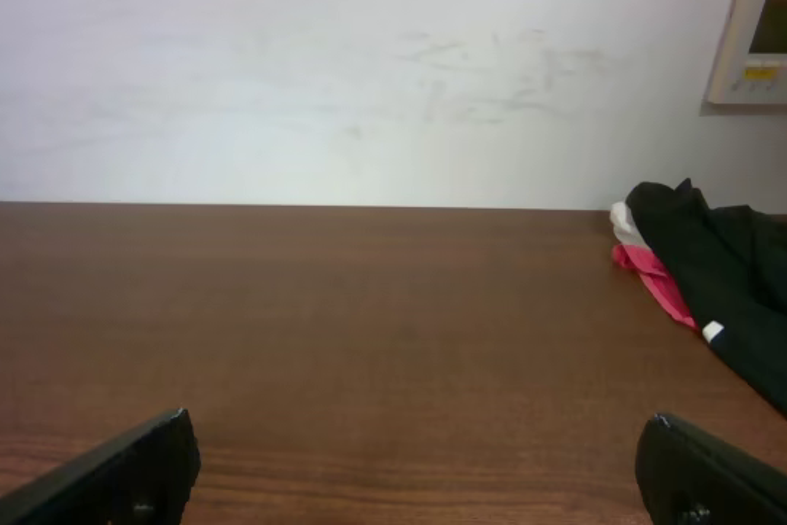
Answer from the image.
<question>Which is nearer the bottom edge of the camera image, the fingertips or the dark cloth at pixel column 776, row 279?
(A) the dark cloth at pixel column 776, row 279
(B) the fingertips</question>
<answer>(B) the fingertips</answer>
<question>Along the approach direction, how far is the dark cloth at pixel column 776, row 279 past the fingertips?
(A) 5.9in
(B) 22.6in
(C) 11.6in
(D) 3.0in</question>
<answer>(C) 11.6in</answer>
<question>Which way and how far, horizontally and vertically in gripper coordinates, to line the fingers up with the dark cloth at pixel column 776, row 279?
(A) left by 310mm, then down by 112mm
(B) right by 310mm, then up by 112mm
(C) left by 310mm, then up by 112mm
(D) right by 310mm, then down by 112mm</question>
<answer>(D) right by 310mm, then down by 112mm</answer>
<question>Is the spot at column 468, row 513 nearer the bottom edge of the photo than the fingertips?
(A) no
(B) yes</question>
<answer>(B) yes</answer>
